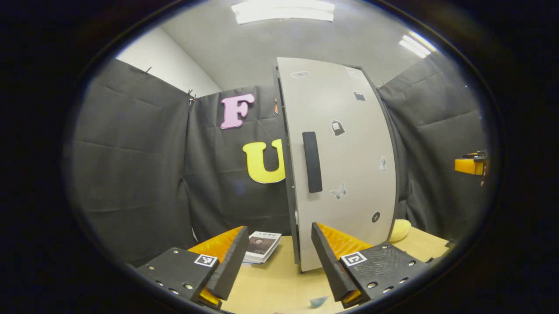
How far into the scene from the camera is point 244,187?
1.05 meters

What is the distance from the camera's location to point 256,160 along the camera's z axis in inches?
41.15

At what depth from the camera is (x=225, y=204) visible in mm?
1052

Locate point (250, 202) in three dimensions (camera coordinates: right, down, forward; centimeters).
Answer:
(-22.0, 38.2, 103.7)

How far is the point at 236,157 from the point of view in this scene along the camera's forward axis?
107.2 cm

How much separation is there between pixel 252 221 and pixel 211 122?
1029 mm

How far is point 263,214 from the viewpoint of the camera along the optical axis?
3.346ft

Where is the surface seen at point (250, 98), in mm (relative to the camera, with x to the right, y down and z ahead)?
(-254, -624, 1127)

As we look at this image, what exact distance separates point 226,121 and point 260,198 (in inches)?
30.96

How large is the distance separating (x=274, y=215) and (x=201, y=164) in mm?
773

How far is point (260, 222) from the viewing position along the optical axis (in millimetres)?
1016

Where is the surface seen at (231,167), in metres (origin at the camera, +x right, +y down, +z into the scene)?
(-0.379, 0.075, 1.066)

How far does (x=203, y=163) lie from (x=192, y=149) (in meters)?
0.19

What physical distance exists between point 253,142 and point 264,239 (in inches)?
30.88

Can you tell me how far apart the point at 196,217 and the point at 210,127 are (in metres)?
0.95

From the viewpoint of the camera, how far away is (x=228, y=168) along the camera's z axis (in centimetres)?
106.6

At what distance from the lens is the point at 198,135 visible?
1078mm

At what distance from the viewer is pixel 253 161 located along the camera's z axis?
104.7cm
